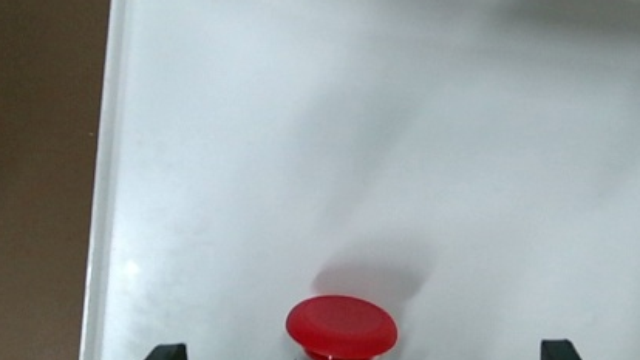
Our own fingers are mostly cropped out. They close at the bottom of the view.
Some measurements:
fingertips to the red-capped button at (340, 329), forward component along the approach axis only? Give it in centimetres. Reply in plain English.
Along the tool axis, the red-capped button at (340, 329) sits beyond the tool tip by 3.5 centimetres.
